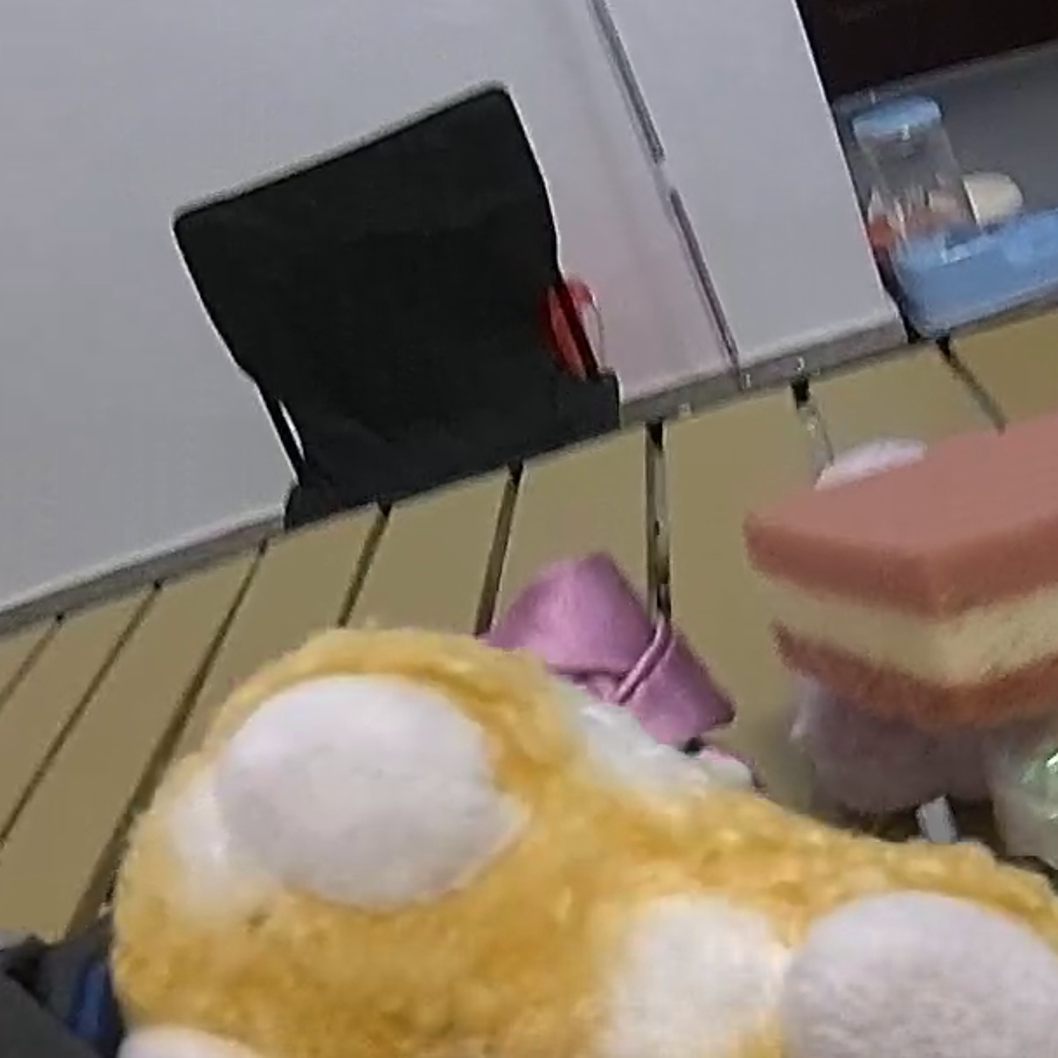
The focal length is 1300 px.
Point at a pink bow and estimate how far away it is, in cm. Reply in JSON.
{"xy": [581, 617], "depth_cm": 27.1}
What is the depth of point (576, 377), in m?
1.269
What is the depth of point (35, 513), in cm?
186.5
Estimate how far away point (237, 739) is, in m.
0.095
